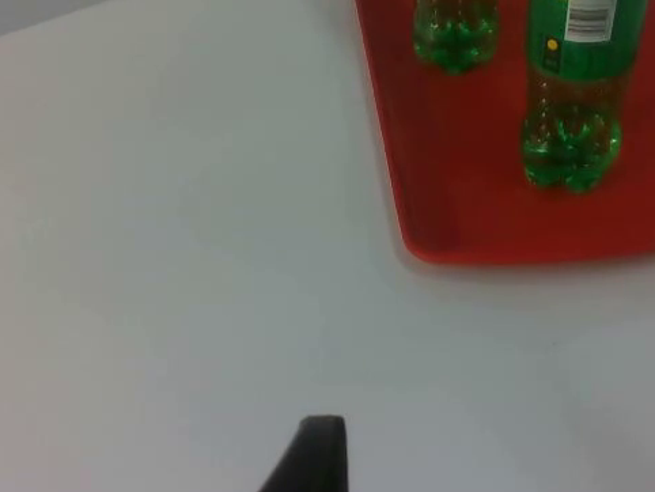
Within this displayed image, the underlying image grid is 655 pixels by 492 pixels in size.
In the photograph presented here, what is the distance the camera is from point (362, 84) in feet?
2.017

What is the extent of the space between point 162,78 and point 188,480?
0.336 metres

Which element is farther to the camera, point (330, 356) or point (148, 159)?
point (148, 159)

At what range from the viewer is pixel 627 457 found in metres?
0.408

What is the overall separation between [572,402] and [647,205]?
146mm

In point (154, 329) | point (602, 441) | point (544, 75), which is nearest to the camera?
point (602, 441)

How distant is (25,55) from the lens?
694 mm

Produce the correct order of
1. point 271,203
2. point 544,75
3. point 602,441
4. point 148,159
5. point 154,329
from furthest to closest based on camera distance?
point 148,159 → point 271,203 → point 154,329 → point 544,75 → point 602,441

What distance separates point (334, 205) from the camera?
542mm

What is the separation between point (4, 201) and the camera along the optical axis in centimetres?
58.5

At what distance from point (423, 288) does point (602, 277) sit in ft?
0.340

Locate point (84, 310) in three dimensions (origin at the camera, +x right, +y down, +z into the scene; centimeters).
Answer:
(-14.6, 3.9, 51.4)

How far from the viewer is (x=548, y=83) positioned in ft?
1.541

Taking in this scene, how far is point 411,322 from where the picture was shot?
47.6cm

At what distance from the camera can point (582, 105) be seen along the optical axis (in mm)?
471

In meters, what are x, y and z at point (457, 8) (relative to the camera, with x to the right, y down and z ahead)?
(0.089, -0.162, 0.568)

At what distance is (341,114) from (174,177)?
0.412 ft

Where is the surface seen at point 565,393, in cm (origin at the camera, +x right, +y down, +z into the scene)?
(12.5, 7.8, 43.4)

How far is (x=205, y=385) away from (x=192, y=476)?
53 mm

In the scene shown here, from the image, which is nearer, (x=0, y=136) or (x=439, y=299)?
(x=439, y=299)

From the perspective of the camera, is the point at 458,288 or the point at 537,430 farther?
the point at 458,288

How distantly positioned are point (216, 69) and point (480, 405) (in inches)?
13.74

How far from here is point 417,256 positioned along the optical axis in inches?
19.30
